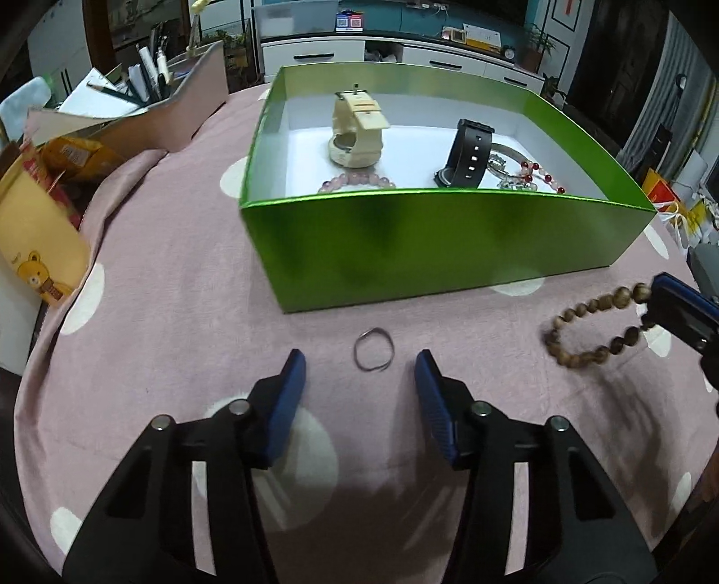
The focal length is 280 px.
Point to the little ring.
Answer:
(374, 349)

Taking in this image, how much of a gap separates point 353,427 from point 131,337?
5.54 inches

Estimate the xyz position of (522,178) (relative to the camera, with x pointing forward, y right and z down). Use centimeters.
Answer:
(21.1, 15.2, -9.9)

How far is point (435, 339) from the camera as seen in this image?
136 mm

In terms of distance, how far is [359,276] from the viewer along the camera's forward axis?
0.398ft

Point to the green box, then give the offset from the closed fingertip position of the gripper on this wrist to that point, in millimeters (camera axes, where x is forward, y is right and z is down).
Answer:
(432,252), offset (-17, 31, -49)

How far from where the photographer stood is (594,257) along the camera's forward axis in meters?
0.149

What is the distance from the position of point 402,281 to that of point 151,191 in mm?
243

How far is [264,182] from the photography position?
0.368ft

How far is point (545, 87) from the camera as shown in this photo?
1.516 meters

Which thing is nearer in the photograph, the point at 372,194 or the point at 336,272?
the point at 372,194

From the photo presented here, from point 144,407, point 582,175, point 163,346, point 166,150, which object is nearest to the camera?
point 144,407

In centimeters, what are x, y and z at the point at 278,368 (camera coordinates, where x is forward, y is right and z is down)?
(12.5, -3.9, 4.0)

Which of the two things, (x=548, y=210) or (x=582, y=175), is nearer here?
(x=548, y=210)

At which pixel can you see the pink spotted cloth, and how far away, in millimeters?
(180, 315), 135 millimeters

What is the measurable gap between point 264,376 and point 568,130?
0.330m

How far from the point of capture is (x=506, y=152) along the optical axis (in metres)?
0.240

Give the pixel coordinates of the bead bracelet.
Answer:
(593, 328)

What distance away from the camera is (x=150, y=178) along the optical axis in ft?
0.679

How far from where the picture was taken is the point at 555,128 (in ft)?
0.658

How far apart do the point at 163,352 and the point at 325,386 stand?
0.094 metres
